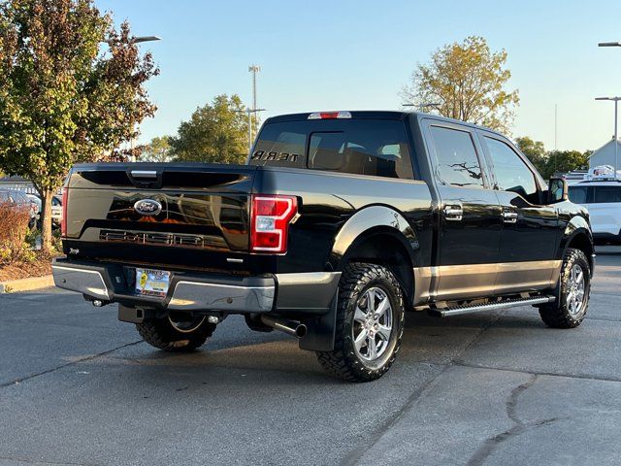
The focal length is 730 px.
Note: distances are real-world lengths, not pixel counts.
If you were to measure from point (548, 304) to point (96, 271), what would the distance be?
4.65 meters

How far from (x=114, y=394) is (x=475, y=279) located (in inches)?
127

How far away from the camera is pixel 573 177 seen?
127 feet

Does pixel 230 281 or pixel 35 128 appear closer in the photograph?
pixel 230 281

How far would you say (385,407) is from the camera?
4.83 metres

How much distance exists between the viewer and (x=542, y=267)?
7.30m

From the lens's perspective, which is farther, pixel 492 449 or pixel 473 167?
pixel 473 167

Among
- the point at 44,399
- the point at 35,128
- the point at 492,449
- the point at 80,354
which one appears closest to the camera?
the point at 492,449

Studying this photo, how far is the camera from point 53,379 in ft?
18.4

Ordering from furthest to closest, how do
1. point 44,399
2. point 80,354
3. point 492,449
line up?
point 80,354 > point 44,399 > point 492,449

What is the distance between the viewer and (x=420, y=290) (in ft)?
19.4

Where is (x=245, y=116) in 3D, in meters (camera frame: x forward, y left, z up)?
(64.62, 5.73, 10.30)

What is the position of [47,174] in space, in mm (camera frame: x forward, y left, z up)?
(13008, 4709, 1049)

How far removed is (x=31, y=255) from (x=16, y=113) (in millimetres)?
2372

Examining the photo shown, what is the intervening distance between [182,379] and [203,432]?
1317mm

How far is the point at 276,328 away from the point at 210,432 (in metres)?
1.01

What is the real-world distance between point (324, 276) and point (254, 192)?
785 millimetres

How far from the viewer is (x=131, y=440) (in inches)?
165

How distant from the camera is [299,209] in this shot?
15.5 feet

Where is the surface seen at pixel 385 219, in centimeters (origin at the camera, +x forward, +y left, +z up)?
(540, -56, 10)

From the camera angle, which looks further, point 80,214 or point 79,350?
point 79,350

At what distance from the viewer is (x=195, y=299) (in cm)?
471

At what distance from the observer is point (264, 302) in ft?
15.0
